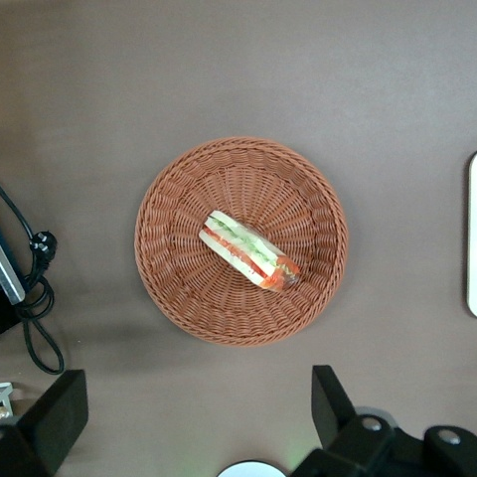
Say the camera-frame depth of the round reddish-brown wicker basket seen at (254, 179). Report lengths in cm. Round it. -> Estimated at 56 cm.
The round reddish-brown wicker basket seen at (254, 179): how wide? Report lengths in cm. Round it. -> The round reddish-brown wicker basket seen at (254, 179): about 29 cm.
